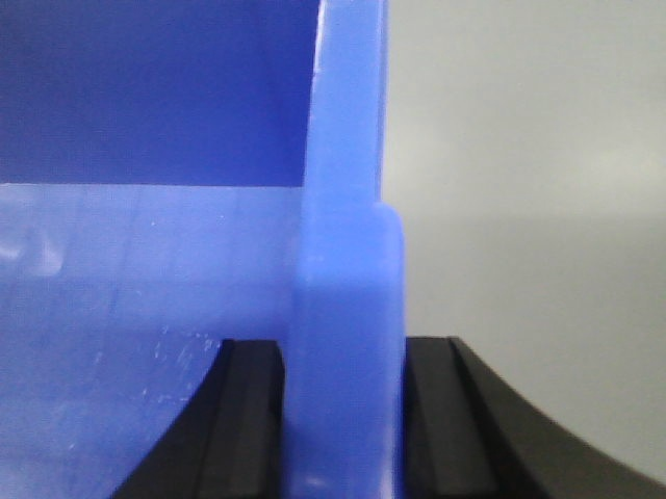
When you look at this picture and think about how far things are from the camera, which would you say is nearer, the point at x=114, y=185 or the point at x=107, y=390? -> The point at x=107, y=390.
What's the straight distance from the point at x=114, y=185 over to the point at x=151, y=197? -> Around 2.3 centimeters.
What is the true 3D distance from the point at x=177, y=206 to the point at x=107, y=390? -> Around 10.7 centimeters.
